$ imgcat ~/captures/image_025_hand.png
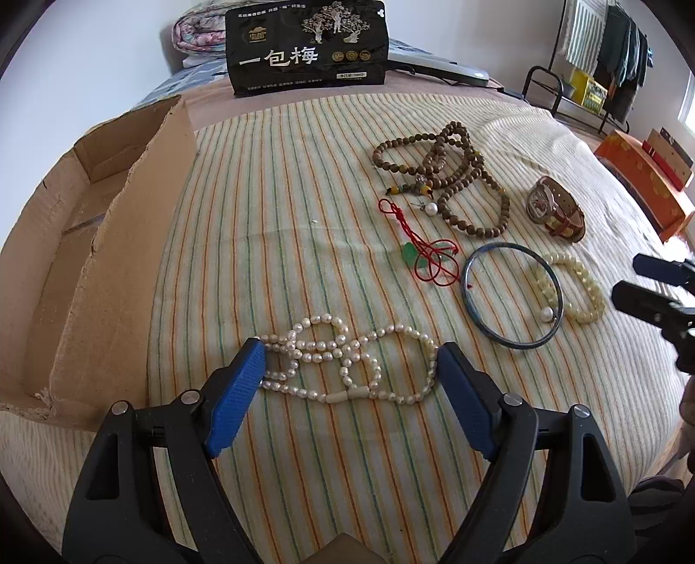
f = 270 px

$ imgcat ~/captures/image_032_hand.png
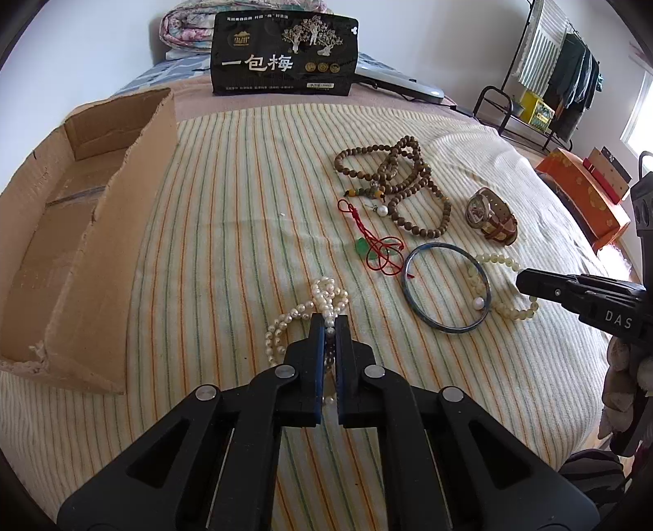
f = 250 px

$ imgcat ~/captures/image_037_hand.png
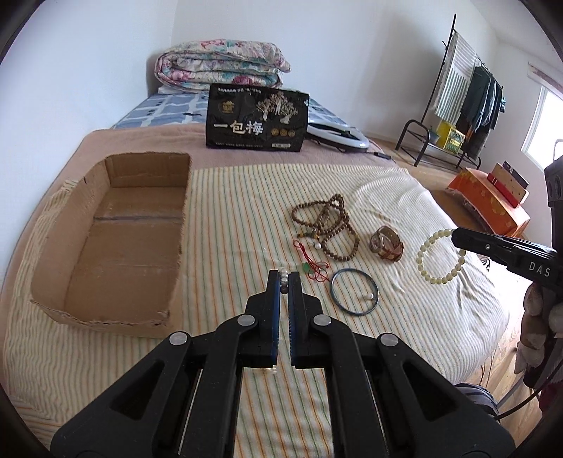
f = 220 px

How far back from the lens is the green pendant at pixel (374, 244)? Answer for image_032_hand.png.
163 mm
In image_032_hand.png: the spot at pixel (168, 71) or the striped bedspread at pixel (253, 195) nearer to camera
the striped bedspread at pixel (253, 195)
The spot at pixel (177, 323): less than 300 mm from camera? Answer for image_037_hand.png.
yes
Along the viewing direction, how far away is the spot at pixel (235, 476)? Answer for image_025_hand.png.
82 mm
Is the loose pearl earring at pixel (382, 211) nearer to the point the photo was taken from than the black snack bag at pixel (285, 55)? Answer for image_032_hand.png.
yes
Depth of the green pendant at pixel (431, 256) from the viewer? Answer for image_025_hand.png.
140 mm
